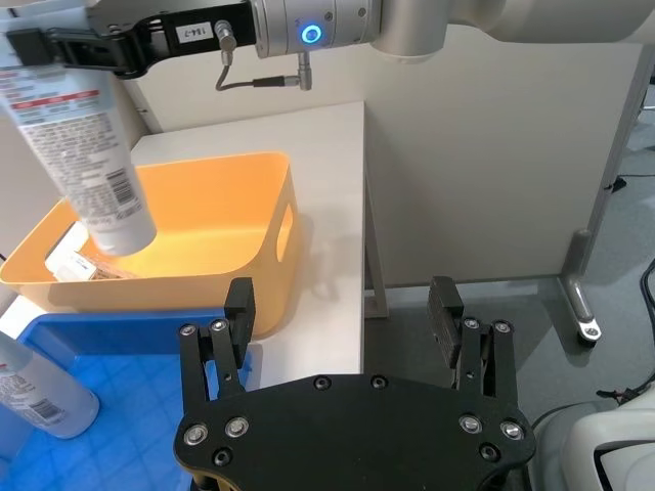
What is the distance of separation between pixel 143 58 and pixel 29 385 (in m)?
0.292

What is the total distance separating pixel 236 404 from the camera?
12.0 centimetres

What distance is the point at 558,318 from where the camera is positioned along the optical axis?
1.393 m

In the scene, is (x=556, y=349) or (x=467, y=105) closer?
(x=467, y=105)

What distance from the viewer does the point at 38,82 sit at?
24.4 centimetres

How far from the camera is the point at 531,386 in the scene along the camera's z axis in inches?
48.35

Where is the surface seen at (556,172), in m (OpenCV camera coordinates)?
(0.619, -0.199, 1.079)

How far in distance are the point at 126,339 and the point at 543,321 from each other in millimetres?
1370

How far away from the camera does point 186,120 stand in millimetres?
963

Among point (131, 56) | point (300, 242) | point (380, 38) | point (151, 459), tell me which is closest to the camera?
point (131, 56)

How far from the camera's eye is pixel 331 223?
0.614 meters

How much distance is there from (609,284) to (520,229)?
54.3cm

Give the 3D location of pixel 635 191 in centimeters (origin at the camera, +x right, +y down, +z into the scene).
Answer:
(144.5, -25.5, 186.7)

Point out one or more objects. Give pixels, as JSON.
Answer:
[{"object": "pale blue tube", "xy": [85, 153]}]

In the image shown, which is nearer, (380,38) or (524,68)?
(380,38)

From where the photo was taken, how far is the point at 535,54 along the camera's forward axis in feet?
2.840

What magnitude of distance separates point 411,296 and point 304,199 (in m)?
1.001

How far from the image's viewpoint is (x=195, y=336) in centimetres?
15.1
